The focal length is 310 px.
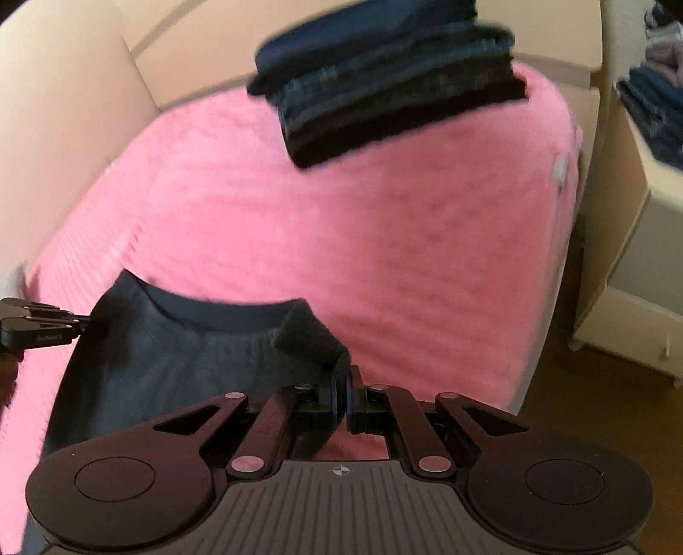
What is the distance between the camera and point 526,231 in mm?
253

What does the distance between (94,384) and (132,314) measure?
10.1cm

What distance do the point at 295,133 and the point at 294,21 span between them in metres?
0.53

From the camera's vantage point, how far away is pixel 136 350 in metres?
0.28

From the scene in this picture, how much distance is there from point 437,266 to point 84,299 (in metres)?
0.60

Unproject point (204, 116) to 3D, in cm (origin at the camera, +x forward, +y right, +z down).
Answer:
(72.1, -35.8, -47.8)

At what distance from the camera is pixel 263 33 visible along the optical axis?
0.67 metres

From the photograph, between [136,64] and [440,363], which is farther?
[136,64]

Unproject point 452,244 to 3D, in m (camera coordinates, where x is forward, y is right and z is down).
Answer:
(0.265, 0.101, -0.042)

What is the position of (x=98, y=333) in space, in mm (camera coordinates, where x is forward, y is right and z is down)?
(338, -316, 54)

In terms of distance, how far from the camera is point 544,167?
0.926ft

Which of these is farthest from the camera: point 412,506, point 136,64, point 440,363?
point 136,64

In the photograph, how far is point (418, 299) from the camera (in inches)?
9.77

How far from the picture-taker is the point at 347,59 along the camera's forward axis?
1.051ft

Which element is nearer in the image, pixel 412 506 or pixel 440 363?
pixel 412 506

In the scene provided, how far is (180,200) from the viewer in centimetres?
48.7

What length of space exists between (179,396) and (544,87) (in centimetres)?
62.8

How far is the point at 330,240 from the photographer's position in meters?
0.31

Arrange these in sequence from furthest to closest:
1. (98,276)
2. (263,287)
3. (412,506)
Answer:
(98,276)
(263,287)
(412,506)

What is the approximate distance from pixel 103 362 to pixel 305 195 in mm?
316

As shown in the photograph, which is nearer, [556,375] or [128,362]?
[128,362]

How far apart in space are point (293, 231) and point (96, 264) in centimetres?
47.6

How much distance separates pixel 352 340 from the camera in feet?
0.82
